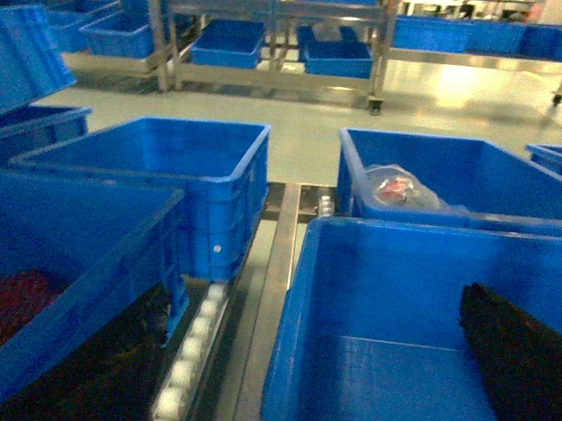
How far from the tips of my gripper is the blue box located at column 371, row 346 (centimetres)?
36.7 centimetres
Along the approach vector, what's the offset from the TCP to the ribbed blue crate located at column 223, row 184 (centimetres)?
35.1 centimetres
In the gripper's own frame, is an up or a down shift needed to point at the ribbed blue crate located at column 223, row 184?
down
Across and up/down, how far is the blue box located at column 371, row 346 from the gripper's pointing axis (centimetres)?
9.3 centimetres right and 28.3 centimetres down
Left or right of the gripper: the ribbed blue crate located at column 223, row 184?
left
